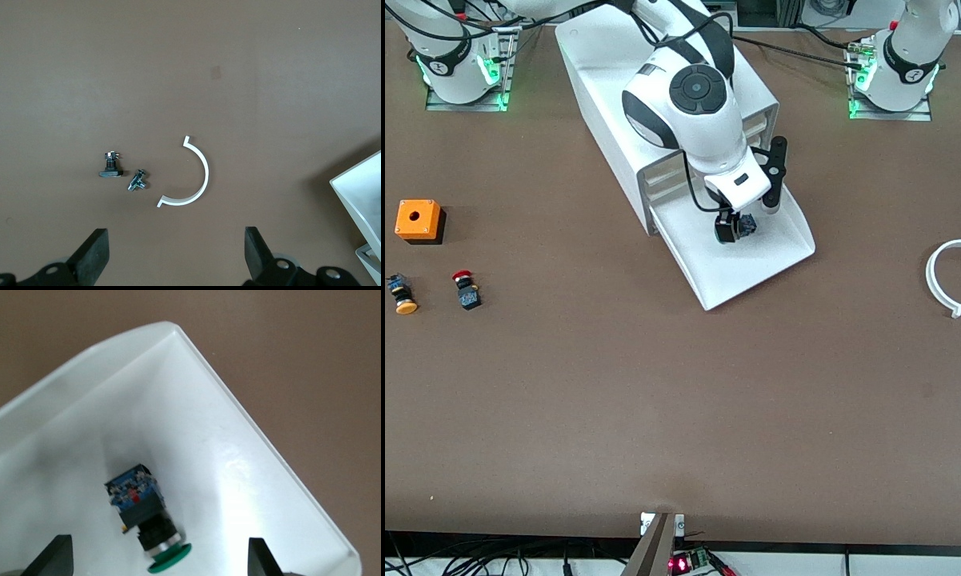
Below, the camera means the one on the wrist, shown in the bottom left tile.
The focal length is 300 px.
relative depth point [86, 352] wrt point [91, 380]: -4.1 cm
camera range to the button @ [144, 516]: 22.5 cm
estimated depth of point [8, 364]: 29.3 cm
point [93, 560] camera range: 25.6 cm
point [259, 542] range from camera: 13.8 cm
